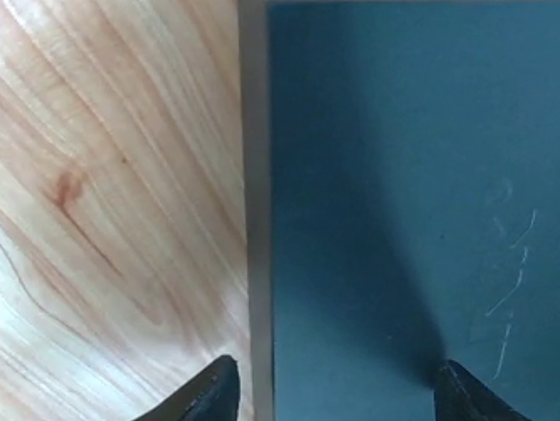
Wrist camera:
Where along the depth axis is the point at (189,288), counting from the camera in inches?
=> Around 5.8 in
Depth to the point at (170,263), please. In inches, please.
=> Around 5.7 in
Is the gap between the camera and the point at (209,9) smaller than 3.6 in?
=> No
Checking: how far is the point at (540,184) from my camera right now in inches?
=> Around 5.0 in
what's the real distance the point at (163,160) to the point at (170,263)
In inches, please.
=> Around 0.9 in
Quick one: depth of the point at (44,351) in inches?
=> Around 5.8 in
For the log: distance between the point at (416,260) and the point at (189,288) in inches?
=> Around 2.0 in
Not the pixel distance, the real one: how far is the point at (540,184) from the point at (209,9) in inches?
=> Around 2.8 in
